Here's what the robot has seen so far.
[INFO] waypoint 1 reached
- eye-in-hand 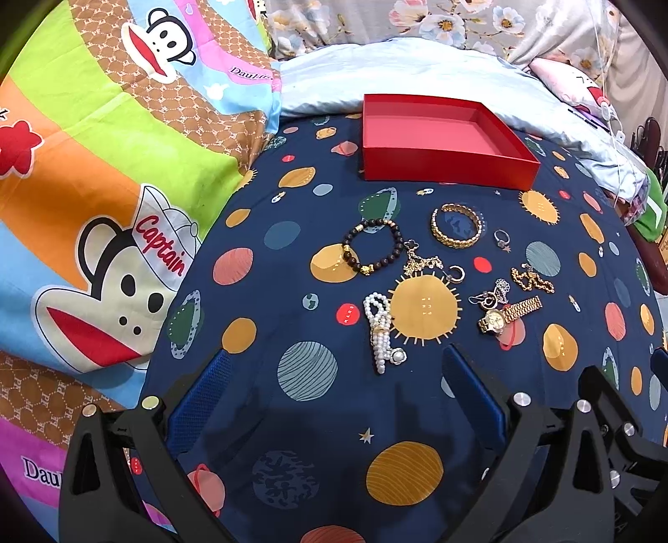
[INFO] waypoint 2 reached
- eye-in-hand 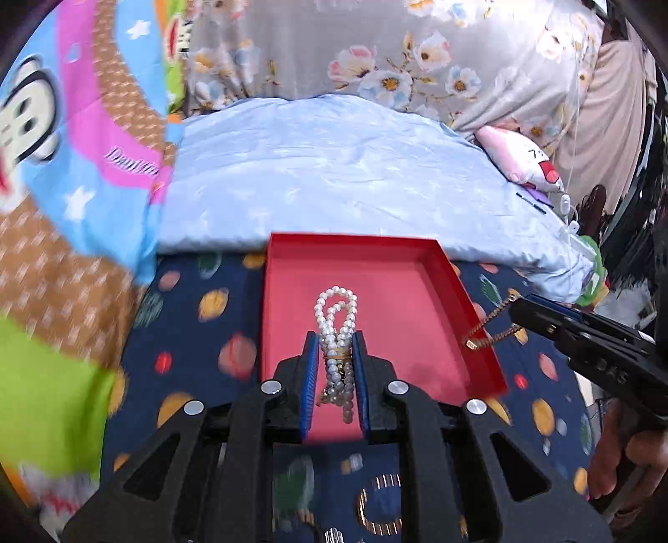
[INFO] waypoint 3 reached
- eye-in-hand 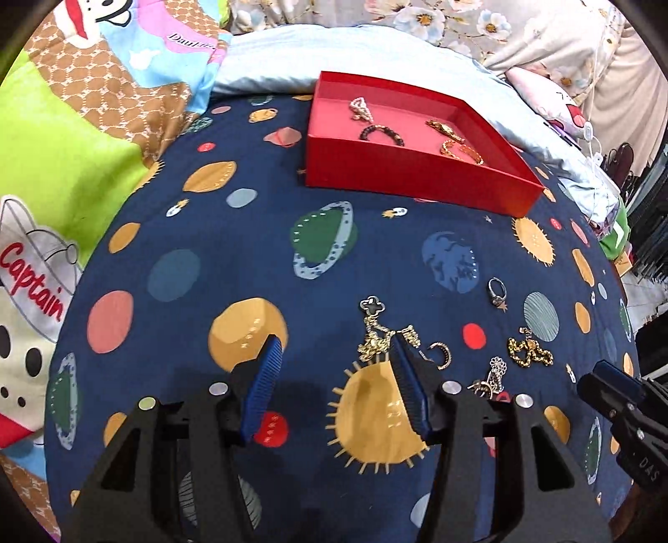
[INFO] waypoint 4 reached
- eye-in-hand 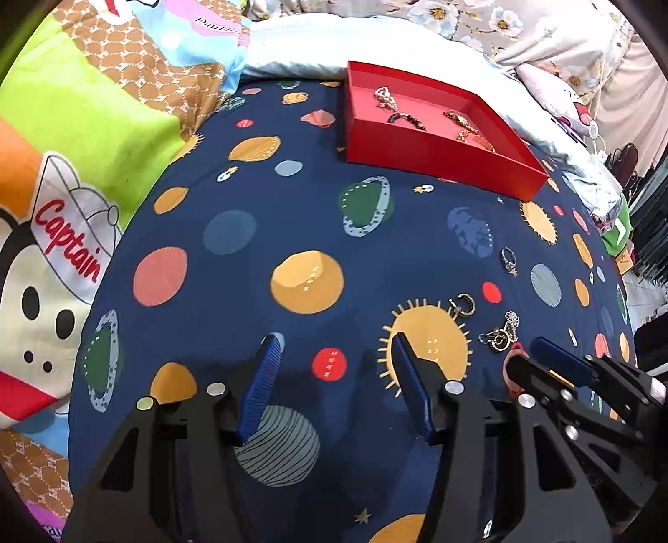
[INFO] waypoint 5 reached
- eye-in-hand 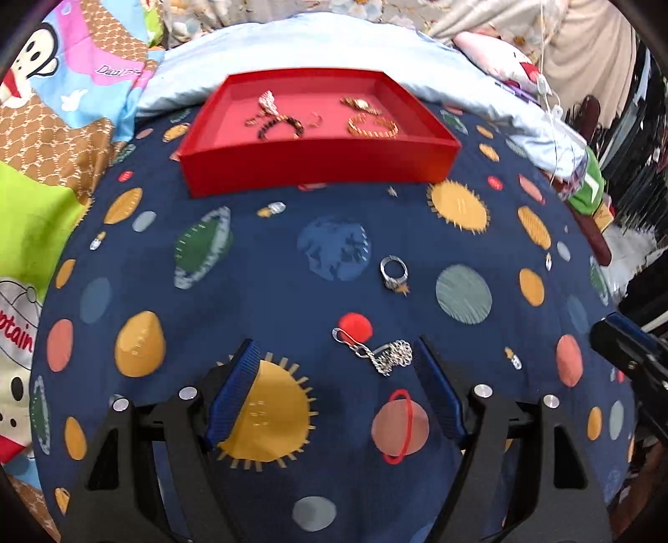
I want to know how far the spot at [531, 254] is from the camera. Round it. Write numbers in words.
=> Twenty centimetres
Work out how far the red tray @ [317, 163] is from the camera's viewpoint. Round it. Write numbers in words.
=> Nineteen centimetres
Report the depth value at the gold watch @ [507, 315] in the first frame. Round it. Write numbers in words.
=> Nineteen centimetres
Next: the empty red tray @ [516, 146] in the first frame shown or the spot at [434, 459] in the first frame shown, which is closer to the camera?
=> The spot at [434, 459] in the first frame shown
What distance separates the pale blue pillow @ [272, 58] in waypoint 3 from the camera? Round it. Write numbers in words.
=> Thirty-five centimetres
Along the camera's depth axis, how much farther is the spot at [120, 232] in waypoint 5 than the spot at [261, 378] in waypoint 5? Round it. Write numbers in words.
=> Four centimetres
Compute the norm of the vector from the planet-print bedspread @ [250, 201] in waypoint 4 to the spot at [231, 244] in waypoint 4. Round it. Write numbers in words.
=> Four centimetres
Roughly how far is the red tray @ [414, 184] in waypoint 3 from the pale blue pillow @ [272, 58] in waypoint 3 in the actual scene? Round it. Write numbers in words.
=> Forty-one centimetres
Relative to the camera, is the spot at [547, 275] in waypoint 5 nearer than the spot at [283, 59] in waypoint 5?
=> Yes
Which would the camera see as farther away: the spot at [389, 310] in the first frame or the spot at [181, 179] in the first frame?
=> The spot at [181, 179] in the first frame
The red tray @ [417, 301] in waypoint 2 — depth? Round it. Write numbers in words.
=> Thirty-four centimetres
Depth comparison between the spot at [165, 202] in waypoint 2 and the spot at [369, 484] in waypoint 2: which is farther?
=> The spot at [165, 202] in waypoint 2
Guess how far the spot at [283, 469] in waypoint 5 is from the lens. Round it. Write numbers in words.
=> Eleven centimetres
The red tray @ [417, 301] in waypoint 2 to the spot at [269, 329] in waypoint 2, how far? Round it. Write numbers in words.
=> Twenty centimetres
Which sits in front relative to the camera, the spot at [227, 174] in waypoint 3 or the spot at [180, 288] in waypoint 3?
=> The spot at [180, 288] in waypoint 3
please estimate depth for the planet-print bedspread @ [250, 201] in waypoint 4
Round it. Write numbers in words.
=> Twenty centimetres
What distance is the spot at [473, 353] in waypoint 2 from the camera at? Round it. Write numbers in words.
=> Twenty-seven centimetres
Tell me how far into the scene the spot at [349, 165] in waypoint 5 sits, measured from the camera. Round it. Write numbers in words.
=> Twenty centimetres
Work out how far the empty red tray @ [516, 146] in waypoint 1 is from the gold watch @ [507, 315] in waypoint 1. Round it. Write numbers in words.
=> Twenty-eight centimetres
